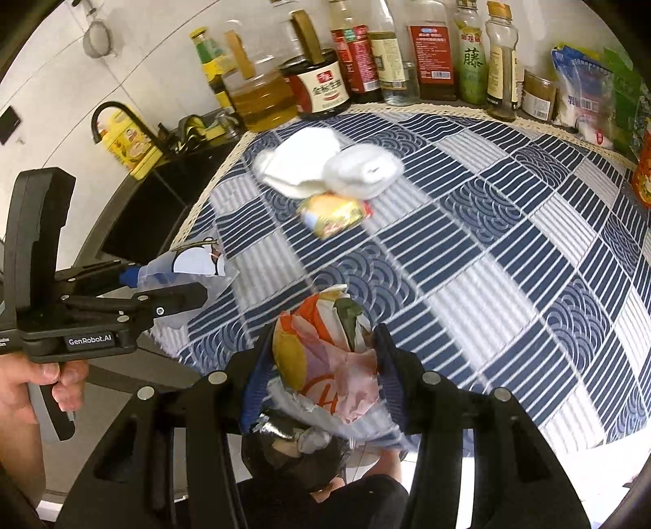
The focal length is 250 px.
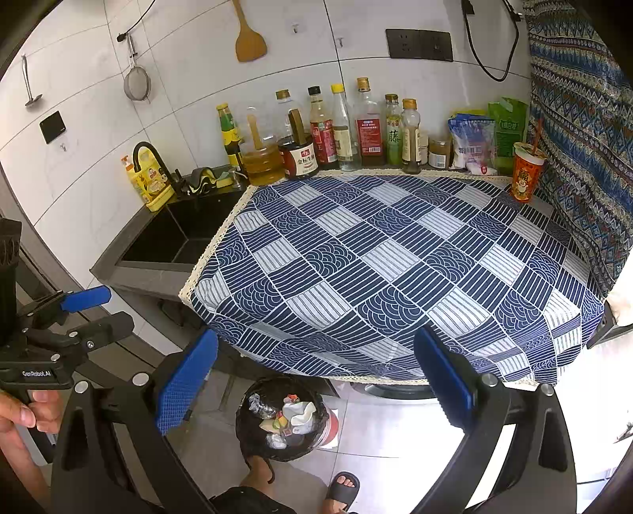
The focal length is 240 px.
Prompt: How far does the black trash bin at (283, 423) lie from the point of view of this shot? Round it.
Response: ~56 cm

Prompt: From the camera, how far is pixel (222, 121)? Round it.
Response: ~61 cm

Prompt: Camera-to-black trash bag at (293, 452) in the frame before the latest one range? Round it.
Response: ~49 cm

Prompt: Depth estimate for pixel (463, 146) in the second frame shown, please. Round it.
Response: ~50 cm

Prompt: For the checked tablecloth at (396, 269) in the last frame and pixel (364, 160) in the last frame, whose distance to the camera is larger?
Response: pixel (364, 160) in the last frame

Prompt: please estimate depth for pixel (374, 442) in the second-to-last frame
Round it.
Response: ~15 cm

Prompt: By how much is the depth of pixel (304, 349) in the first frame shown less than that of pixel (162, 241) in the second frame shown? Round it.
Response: 71 cm

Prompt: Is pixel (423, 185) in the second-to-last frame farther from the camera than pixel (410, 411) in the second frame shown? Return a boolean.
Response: false

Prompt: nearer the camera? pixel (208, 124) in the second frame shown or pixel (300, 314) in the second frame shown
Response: pixel (300, 314) in the second frame shown

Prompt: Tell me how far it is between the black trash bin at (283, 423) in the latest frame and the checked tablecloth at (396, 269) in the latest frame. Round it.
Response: ~52 cm

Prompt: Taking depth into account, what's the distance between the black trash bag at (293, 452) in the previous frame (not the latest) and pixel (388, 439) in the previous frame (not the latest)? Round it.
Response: ~49 cm

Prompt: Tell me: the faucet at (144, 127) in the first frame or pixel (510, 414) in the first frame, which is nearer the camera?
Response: pixel (510, 414) in the first frame

